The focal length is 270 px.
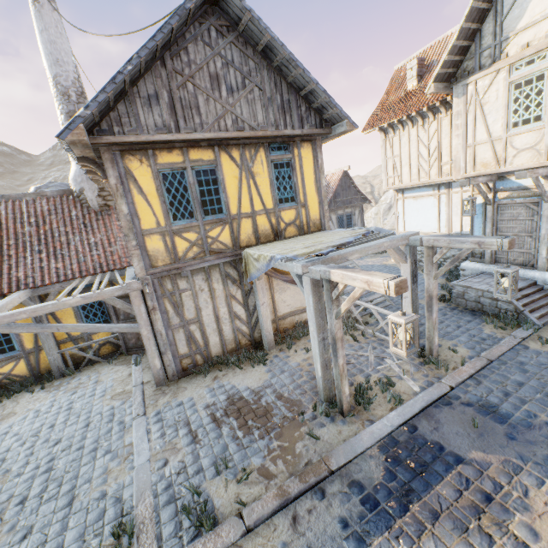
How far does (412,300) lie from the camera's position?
21.4 feet

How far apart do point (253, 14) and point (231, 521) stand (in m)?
9.39

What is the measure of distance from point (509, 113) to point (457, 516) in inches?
394

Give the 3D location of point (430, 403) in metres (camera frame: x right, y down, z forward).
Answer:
(2.98, 2.47, 5.22)

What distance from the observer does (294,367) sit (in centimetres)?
713

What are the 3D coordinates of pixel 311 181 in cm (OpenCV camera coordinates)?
(114, -285, 841)

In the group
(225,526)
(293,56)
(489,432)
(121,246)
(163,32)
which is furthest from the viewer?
(121,246)

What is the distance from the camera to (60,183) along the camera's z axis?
16703mm

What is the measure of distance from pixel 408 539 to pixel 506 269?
4.33m

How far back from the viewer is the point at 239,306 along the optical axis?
796 centimetres

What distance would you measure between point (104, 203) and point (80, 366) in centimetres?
561

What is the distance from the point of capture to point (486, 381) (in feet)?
18.4

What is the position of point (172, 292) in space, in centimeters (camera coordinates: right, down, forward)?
(-260, 47, 702)

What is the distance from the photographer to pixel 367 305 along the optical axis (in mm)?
7984

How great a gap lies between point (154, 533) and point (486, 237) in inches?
275

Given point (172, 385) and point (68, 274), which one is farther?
point (68, 274)

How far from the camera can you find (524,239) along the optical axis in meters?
8.45

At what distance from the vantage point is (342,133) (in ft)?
26.2

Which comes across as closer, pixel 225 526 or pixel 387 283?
pixel 387 283

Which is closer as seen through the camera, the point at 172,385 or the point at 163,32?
the point at 163,32

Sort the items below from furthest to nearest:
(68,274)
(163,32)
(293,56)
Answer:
1. (68,274)
2. (293,56)
3. (163,32)

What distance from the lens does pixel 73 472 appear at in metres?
5.05

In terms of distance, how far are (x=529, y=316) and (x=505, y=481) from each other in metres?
5.28
